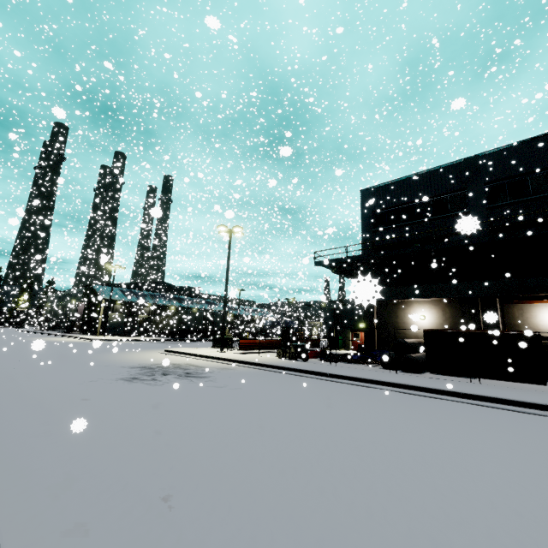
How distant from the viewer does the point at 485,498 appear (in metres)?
3.54

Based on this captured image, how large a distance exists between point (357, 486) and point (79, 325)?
182 ft

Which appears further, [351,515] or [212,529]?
[351,515]

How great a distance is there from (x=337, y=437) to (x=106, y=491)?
13.0ft

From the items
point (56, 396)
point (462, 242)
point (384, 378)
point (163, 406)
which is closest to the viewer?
point (163, 406)

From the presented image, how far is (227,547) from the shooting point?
8.46 ft

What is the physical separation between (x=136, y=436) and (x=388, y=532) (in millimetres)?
4374

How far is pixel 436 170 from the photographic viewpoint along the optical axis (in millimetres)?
21766

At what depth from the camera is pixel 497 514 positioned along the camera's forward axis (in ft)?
10.7

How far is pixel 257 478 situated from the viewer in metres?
3.81

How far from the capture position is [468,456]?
4.78m

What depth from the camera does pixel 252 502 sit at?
10.8ft

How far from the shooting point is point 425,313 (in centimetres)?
2041

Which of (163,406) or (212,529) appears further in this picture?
(163,406)

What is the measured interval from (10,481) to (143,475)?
159 centimetres

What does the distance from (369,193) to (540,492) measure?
79.1 ft

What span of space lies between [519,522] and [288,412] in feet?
15.2

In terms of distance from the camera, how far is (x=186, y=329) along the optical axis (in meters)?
39.2

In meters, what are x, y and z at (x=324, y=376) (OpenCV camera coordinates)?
(2.31, 4.65, 12.45)

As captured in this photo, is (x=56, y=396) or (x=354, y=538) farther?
(x=56, y=396)

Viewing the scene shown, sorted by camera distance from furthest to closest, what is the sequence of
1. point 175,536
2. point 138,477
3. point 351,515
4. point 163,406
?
point 163,406 > point 138,477 > point 351,515 > point 175,536

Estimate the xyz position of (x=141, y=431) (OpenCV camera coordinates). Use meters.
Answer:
(-2.56, 3.06, 5.31)

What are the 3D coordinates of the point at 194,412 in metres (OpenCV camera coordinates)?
(-1.94, 3.38, 6.71)
